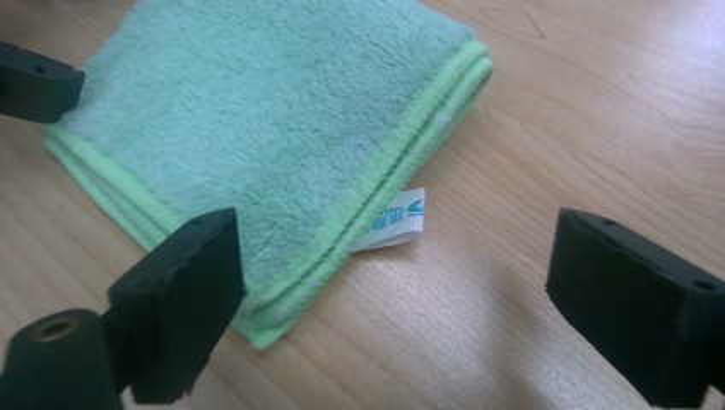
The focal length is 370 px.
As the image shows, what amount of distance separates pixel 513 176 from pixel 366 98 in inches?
2.36

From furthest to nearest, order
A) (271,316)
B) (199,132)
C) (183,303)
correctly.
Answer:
(199,132) → (271,316) → (183,303)

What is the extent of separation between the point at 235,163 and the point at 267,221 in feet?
0.076

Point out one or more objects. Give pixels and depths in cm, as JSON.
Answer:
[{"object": "light wood-grain bench", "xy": [548, 103], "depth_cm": 14.7}, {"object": "small white glossy label", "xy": [397, 221], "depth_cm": 11.7}]

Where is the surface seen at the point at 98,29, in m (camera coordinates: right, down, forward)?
(-0.127, -0.085, 0.178)

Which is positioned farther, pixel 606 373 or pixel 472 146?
pixel 472 146

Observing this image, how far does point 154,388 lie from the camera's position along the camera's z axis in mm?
63

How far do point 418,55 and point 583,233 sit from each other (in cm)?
7.4

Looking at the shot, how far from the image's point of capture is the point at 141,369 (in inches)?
2.42

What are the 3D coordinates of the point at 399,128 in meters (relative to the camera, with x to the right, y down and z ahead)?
(0.012, -0.024, 0.115)

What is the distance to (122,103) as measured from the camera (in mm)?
130

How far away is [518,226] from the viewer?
0.125m

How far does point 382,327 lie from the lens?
11.2 centimetres

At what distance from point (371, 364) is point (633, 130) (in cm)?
12.9

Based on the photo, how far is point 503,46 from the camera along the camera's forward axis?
16.1 centimetres

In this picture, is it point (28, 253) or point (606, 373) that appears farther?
point (28, 253)

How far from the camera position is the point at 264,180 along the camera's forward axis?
11.3cm

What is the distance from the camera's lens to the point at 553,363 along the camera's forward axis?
10.6cm
